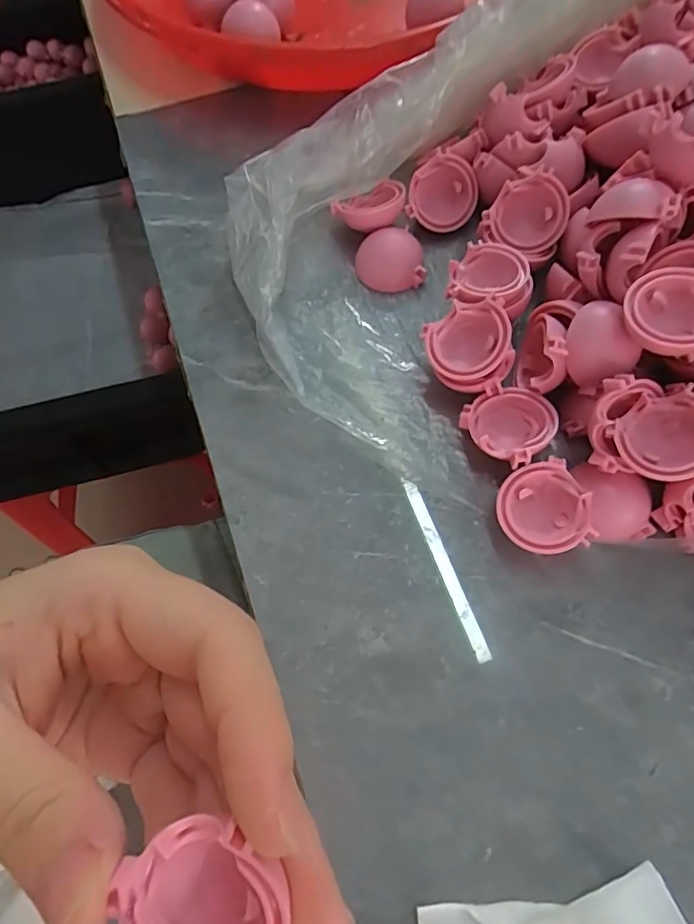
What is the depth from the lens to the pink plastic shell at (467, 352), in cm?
19.9
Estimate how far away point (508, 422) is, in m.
0.186
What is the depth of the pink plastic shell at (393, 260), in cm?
23.3
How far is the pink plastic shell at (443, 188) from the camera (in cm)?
24.0
